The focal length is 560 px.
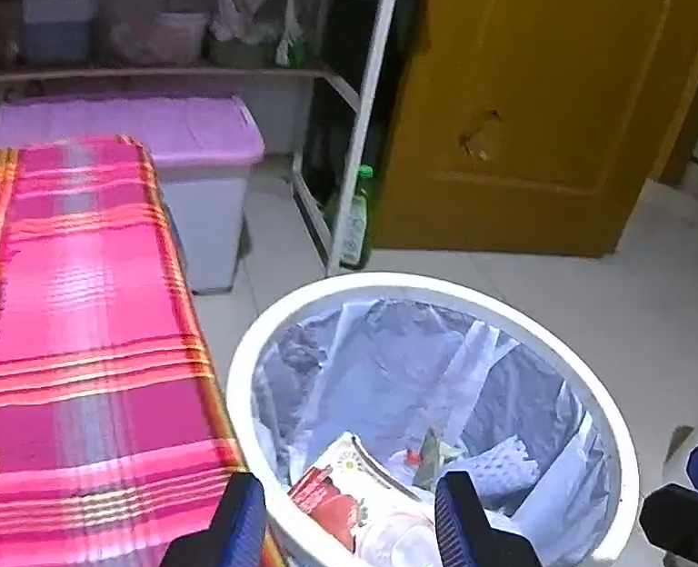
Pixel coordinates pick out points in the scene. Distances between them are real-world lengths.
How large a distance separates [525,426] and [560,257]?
125.8 cm

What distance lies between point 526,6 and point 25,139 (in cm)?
103.4

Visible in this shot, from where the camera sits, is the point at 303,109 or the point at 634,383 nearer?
the point at 634,383

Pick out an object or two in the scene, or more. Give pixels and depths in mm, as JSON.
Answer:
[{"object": "bin", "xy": [621, 452], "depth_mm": 296}]

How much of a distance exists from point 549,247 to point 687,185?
5.614 ft

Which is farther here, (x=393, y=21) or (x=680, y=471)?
(x=393, y=21)

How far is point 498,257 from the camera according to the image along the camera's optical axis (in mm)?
1460

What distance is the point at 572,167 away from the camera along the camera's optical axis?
1369mm

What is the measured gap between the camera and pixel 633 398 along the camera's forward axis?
109.1 cm

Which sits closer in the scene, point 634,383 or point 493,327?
point 493,327

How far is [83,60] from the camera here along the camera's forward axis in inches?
40.75

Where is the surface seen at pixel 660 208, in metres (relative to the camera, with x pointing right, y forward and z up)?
(1.361, 2.177, 0.359)

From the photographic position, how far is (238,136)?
0.974 m

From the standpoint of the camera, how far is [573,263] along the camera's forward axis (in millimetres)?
1530

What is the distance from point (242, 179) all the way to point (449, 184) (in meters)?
0.540

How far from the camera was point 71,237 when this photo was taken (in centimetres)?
31.7

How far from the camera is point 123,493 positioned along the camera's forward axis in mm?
188

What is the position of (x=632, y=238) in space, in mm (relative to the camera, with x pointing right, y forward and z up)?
(999, 1801, 178)
